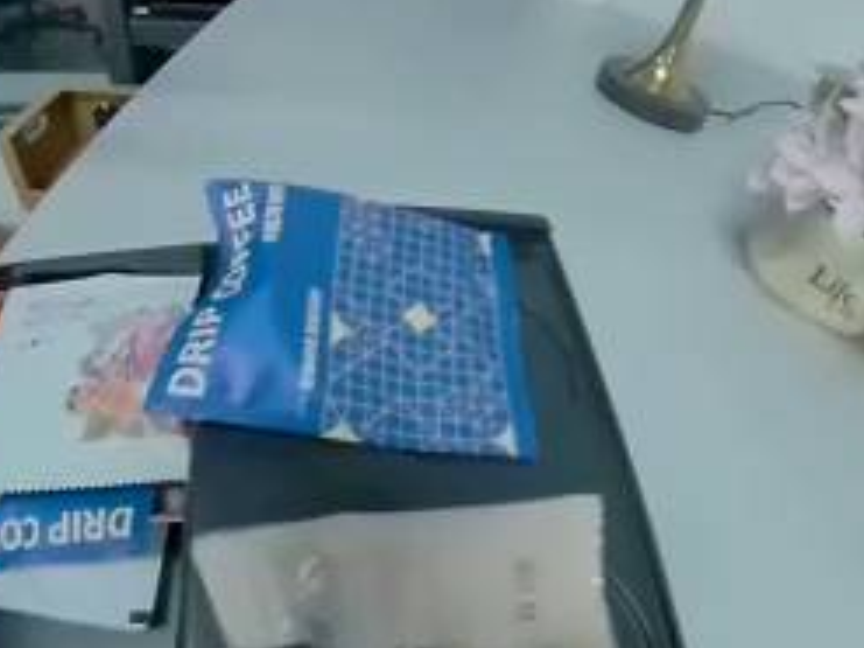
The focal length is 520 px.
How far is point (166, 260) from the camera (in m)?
0.21
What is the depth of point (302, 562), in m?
0.12
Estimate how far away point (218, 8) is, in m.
1.04
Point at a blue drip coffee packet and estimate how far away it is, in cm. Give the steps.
Location: (344, 320)
Edges: (203, 299), (519, 340)
Apparent span = √((519 - 203)² + (340 - 299)²) = 319 px
Real span ≈ 10.9 cm
Depth = focal length × real span / apparent span = 520 × 10.9 / 319 = 17.8 cm
